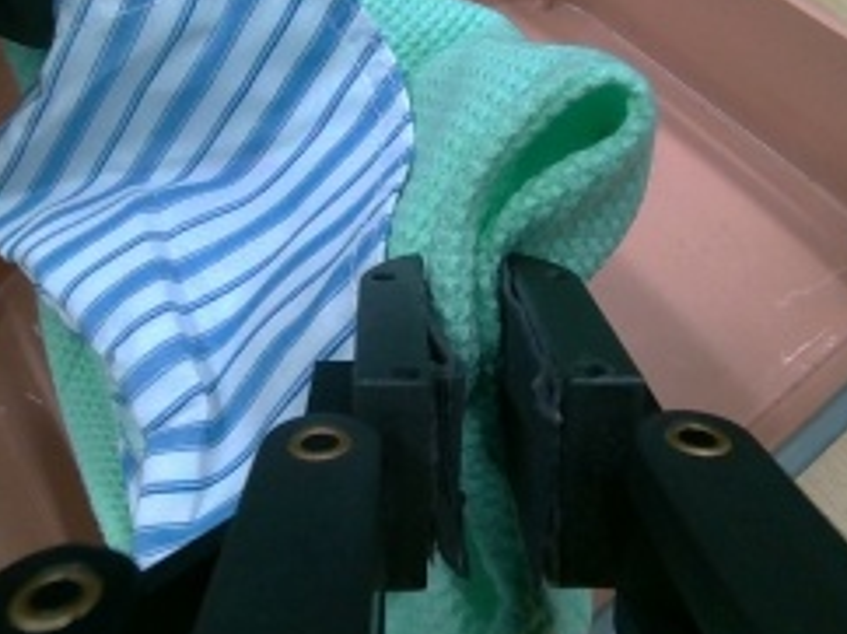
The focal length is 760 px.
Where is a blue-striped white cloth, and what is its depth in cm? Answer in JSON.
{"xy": [183, 183], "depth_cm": 14.7}
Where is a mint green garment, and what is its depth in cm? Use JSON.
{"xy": [533, 113], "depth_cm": 9.7}
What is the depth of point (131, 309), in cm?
12.2
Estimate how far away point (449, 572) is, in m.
0.09
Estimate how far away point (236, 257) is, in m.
0.13
